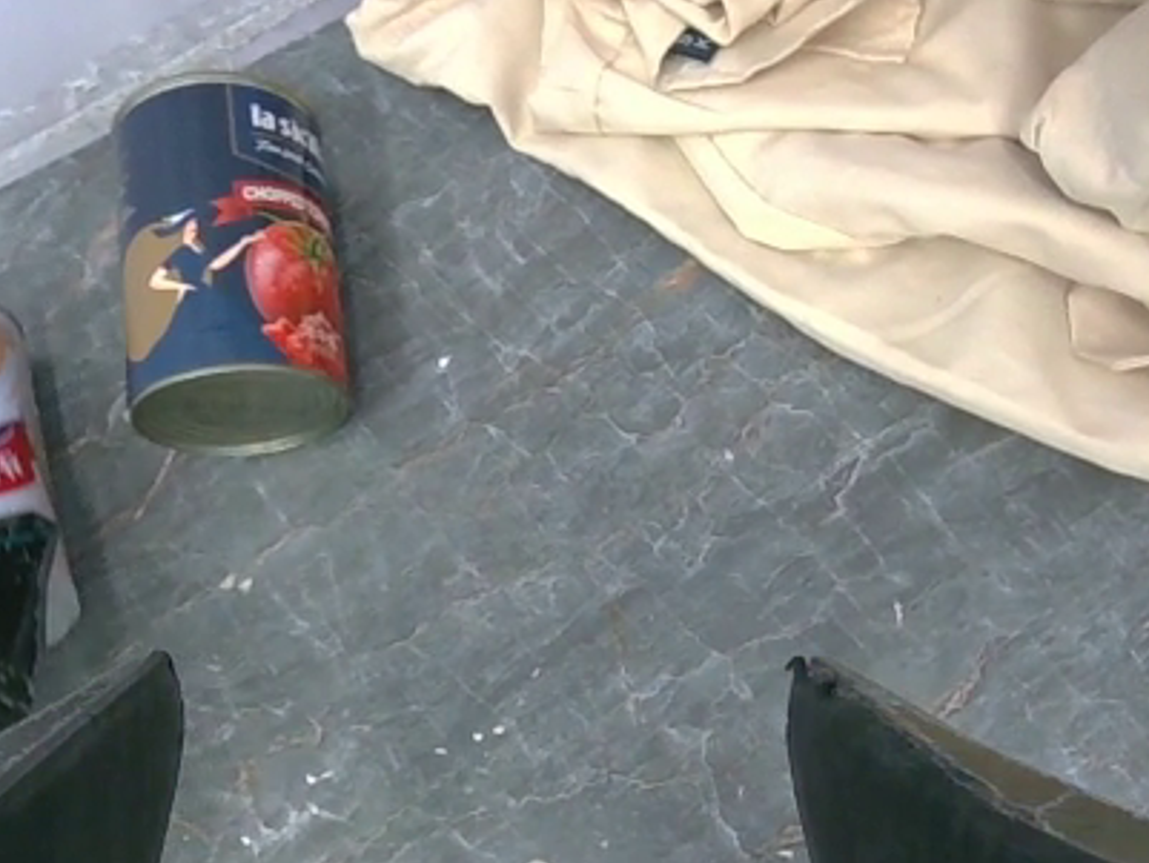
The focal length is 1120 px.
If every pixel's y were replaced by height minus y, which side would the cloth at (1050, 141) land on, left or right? right
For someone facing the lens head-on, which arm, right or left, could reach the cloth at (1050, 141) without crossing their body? left
